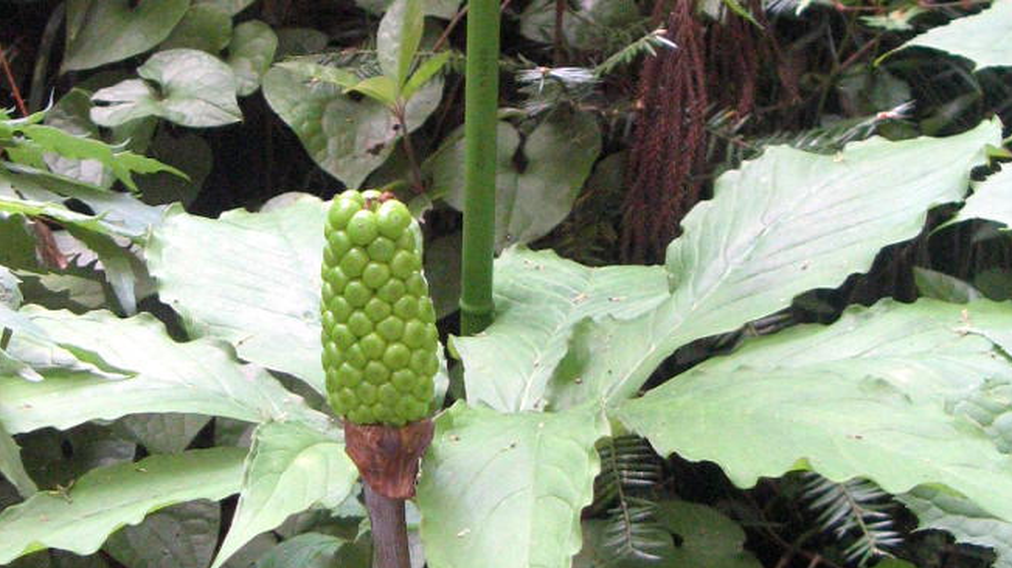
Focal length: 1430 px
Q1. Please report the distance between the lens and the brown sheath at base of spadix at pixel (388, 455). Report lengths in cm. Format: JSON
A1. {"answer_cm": 40.8}

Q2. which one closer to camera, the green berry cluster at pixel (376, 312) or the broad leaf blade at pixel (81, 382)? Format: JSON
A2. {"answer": "green berry cluster"}

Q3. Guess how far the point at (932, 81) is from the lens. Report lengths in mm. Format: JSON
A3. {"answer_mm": 676}

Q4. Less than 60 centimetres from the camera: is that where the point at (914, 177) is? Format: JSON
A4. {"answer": true}

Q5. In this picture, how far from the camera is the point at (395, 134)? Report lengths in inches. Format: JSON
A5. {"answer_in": 25.5}

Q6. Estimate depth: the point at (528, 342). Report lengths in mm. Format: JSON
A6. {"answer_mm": 505}

